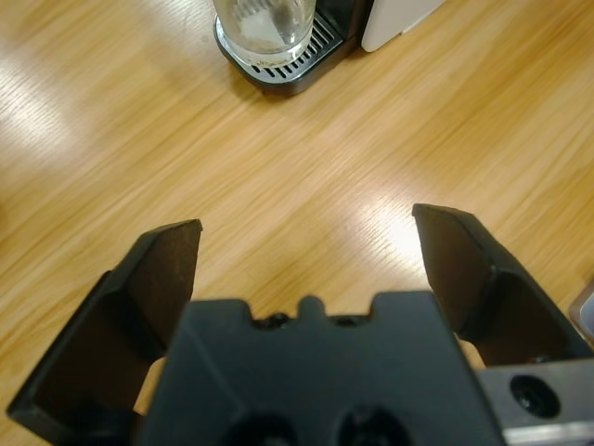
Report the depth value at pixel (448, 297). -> 9.6 cm.
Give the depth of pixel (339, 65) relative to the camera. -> 23.3 cm.
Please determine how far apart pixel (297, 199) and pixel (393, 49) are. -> 15.7 cm.
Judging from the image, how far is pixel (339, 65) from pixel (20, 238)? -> 28.7 cm.
